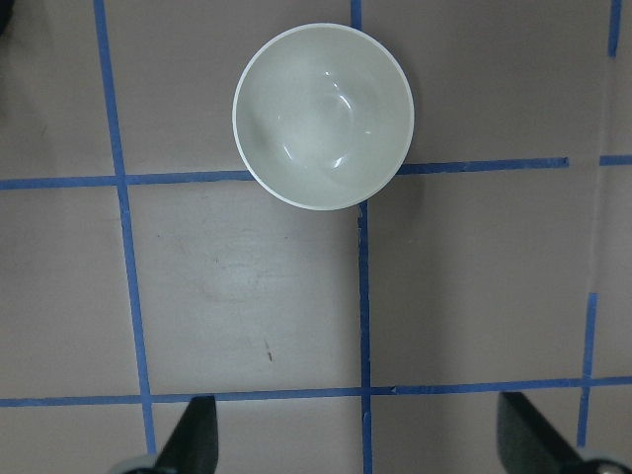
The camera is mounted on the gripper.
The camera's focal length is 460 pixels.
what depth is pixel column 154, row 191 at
463 mm
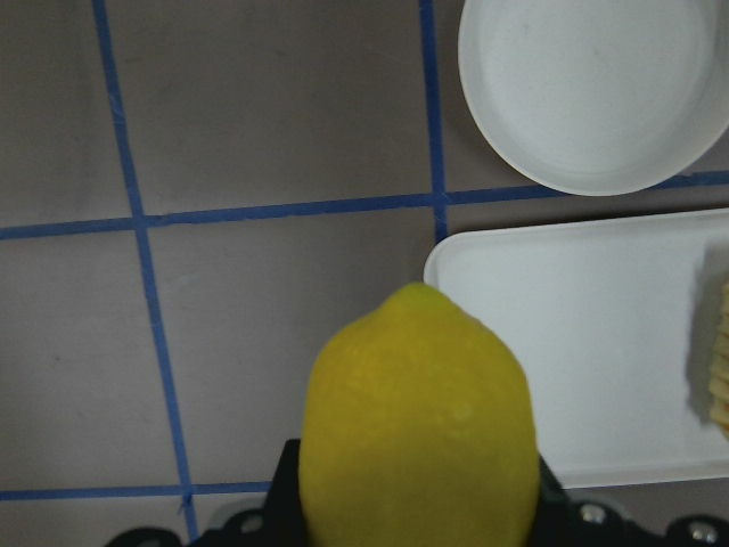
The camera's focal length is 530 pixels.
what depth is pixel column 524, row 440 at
131 mm
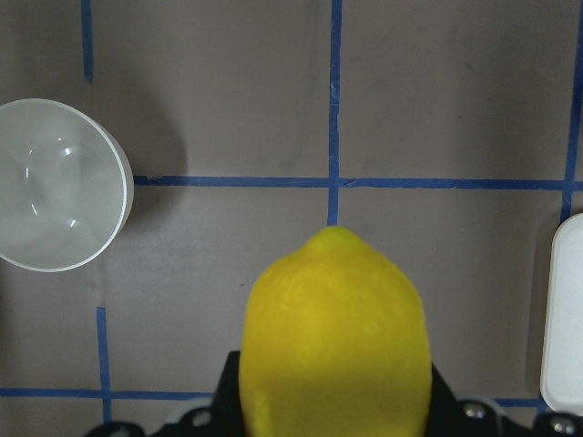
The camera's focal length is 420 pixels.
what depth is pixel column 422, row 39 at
409 mm
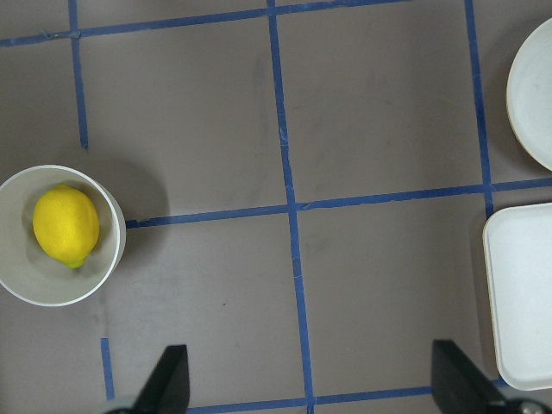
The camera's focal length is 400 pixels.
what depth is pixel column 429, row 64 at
483 mm
